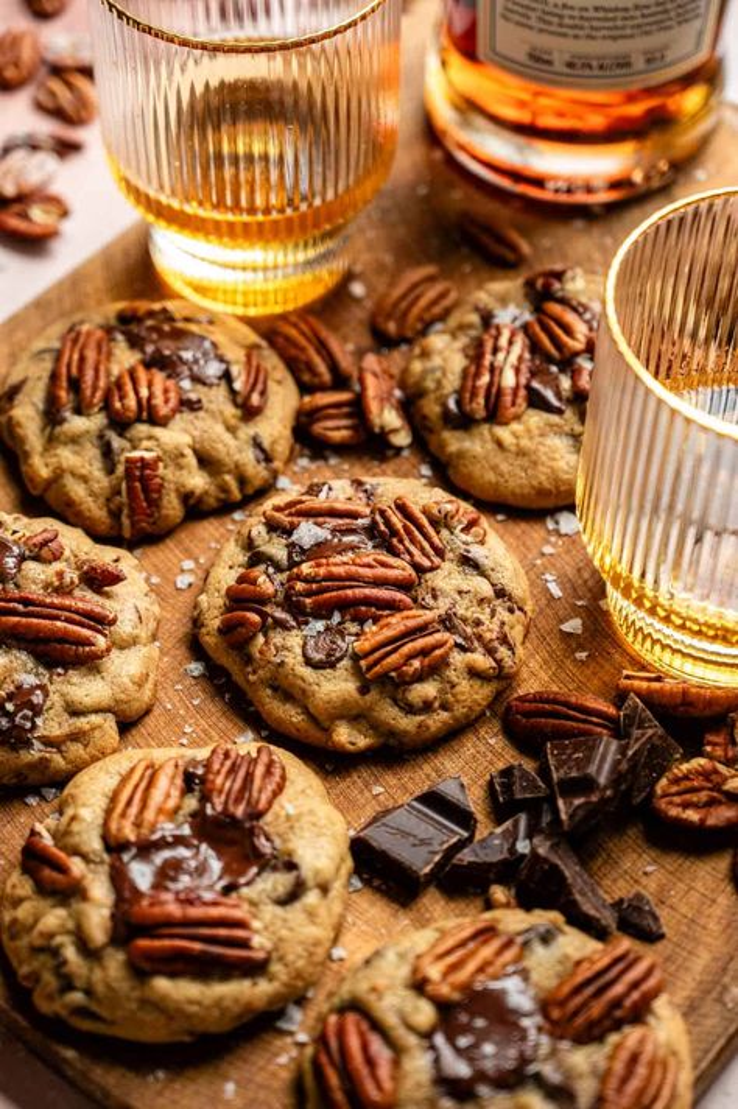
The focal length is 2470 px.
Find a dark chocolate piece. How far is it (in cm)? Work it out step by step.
Location: (414, 838)
Edges: (365, 876), (467, 798)
Size in pixels = sqrt((467 - 365)**2 + (876 - 798)**2) = 128 px
Physical size ~ 2.9 cm
Depth = focal length * physical size / size in pixels = 2470 * 2.9 / 128 = 56.0 cm
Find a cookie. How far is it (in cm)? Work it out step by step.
Location: (366, 612)
Edges: (198, 606), (528, 619)
Size in pixels = sqrt((528 - 198)**2 + (619 - 606)**2) = 330 px
Physical size ~ 7.7 cm
Depth = focal length * physical size / size in pixels = 2470 * 7.7 / 330 = 57.6 cm
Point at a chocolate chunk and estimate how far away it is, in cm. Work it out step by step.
Location: (488, 1038)
Edges: (450, 1094), (527, 980)
Size in pixels = sqrt((527 - 450)**2 + (1094 - 980)**2) = 138 px
Physical size ~ 2.8 cm
Depth = focal length * physical size / size in pixels = 2470 * 2.8 / 138 = 50.1 cm
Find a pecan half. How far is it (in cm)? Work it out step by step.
Location: (192, 936)
Edges: (126, 924), (268, 952)
Size in pixels = sqrt((268 - 126)**2 + (952 - 924)**2) = 145 px
Physical size ~ 3.0 cm
Depth = focal length * physical size / size in pixels = 2470 * 3.0 / 145 = 51.1 cm
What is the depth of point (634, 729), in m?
0.56
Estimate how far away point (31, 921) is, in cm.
52.8
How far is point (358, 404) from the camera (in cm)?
63.6
